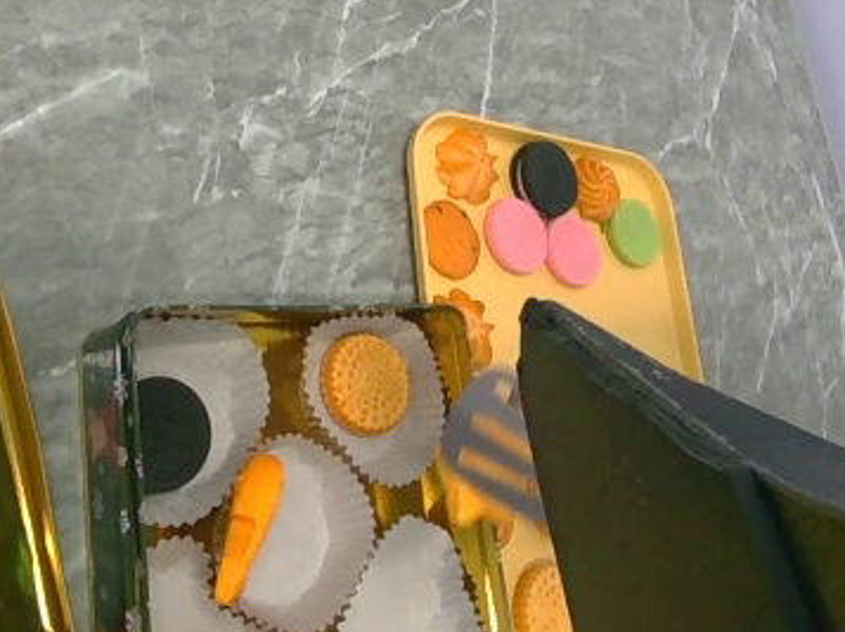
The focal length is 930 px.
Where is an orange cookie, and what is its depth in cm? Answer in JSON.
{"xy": [446, 223], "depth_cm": 50.7}
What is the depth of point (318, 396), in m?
0.420
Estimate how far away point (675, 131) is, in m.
0.664
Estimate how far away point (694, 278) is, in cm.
62.7
